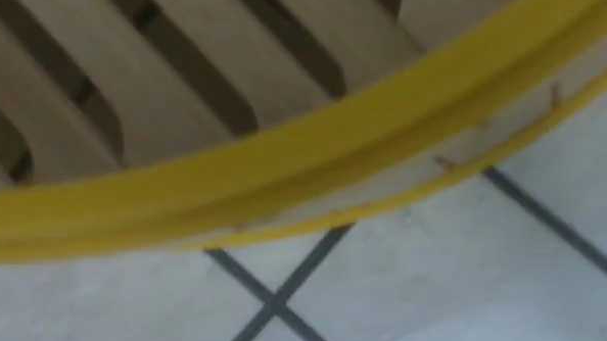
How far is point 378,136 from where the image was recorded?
0.091 meters

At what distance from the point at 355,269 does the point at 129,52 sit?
0.162 feet

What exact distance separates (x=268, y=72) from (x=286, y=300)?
4.3 cm

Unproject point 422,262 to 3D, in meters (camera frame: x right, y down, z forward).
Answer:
(0.019, 0.015, 0.152)

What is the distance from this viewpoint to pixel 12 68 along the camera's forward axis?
13.8 centimetres

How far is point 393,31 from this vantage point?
129 millimetres

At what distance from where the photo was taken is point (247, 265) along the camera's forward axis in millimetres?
159

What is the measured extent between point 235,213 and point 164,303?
0.069m

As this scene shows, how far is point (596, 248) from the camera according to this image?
0.145 meters

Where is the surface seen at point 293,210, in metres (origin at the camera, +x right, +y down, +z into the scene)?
(-0.001, 0.004, 0.104)

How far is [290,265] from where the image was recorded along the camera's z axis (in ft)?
0.515

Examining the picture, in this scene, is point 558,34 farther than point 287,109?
No

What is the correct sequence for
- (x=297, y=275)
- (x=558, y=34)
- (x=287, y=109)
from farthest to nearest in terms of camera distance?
(x=297, y=275)
(x=287, y=109)
(x=558, y=34)

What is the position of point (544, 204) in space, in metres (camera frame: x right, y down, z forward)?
(0.039, 0.005, 0.148)

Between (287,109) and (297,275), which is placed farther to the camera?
(297,275)

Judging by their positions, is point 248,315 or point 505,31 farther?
point 248,315

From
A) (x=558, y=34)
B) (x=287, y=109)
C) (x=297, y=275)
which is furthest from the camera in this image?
(x=297, y=275)

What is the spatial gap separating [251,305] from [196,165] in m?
0.066

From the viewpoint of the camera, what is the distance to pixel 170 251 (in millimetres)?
162

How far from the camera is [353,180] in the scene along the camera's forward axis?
0.094 m

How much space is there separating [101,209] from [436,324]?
0.070 metres

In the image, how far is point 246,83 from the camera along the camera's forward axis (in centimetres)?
13.2

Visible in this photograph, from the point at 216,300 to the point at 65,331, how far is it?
2.6 centimetres
